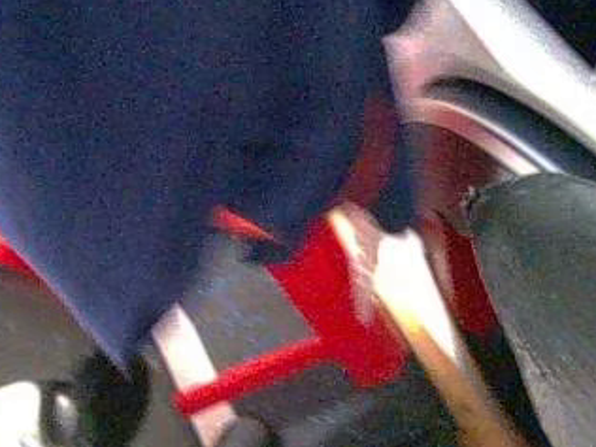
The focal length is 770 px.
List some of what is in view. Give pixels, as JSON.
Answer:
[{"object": "navy garment", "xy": [129, 21]}]

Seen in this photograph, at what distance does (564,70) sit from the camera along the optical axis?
302 mm

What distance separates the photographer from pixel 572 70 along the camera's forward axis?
29.8 centimetres

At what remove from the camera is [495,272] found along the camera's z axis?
102mm

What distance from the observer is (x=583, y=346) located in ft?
0.273

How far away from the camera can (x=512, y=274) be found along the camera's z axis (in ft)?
0.317

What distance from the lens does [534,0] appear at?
0.291 meters

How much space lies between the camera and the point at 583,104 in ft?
0.985

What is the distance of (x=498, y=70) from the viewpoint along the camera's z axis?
34.5 cm
